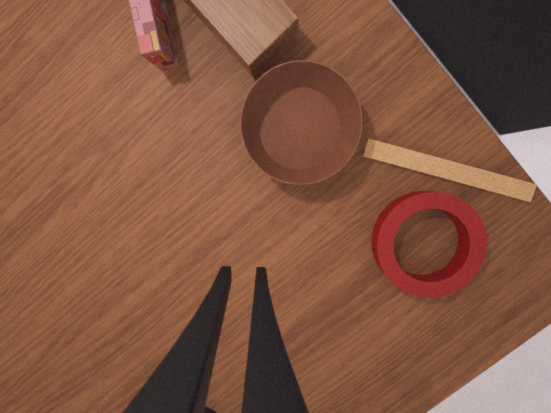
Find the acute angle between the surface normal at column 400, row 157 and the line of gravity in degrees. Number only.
0
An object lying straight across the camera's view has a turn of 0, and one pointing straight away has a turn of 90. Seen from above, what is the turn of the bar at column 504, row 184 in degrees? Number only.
15
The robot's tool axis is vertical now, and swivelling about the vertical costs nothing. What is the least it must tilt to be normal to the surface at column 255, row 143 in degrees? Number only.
65
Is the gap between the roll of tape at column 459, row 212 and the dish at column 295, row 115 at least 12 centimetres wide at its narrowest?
No.
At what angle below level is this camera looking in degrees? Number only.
83
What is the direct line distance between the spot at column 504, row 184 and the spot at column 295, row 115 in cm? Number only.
23
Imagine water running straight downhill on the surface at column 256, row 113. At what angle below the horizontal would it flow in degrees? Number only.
62
